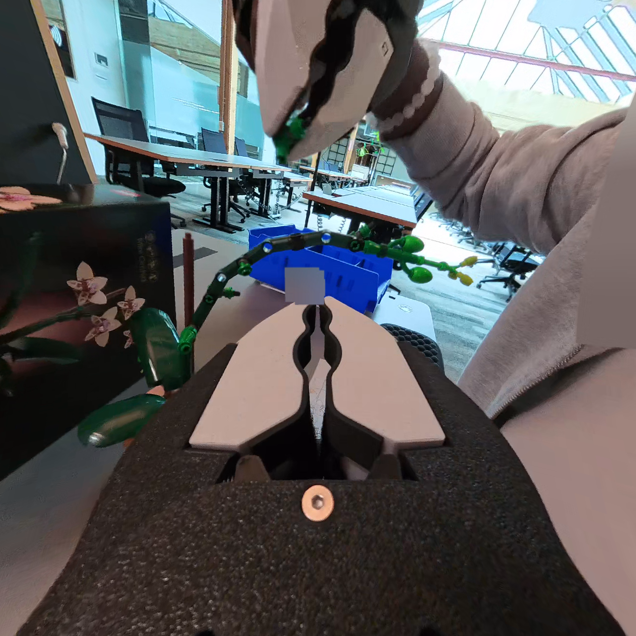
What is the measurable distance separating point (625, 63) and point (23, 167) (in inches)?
299.16

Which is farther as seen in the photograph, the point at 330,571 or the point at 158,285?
the point at 158,285

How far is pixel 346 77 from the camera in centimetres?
12.5

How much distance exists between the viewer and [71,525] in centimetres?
18.9

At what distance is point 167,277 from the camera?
0.964 ft

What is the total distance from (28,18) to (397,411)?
438 mm

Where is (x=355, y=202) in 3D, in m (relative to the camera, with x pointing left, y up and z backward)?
(-0.262, 0.814, -1.876)

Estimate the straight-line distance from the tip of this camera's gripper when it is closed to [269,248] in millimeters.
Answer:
41

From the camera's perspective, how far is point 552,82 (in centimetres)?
466.1

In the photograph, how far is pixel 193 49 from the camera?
4.363m

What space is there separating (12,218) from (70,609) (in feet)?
0.702

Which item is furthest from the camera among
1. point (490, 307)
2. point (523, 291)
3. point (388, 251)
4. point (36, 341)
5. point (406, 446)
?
point (490, 307)

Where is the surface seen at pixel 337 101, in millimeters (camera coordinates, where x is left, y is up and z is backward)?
(-9, 101, -125)

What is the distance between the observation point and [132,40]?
12.971 ft

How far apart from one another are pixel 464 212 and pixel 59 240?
41.1cm

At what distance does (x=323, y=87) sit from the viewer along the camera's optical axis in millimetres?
124

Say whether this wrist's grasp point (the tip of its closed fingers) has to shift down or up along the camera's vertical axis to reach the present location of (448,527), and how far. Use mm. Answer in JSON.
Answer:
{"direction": "down", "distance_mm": 45}

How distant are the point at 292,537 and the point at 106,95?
6111 millimetres

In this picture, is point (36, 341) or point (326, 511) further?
point (36, 341)

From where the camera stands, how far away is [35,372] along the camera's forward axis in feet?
0.649

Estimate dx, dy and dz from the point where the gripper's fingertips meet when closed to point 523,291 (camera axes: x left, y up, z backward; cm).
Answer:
(-18.8, 1.5, -10.0)

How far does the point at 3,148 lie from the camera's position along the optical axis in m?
0.232

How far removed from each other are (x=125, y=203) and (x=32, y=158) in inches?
4.86

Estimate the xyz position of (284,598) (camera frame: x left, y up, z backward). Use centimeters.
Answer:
(0.5, -4.1, -3.9)

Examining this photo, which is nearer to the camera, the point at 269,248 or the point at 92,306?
the point at 269,248

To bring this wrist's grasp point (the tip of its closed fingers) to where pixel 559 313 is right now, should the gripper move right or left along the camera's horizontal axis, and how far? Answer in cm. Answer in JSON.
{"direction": "right", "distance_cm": 18.6}

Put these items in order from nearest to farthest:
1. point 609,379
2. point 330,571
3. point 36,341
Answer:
point 330,571, point 609,379, point 36,341
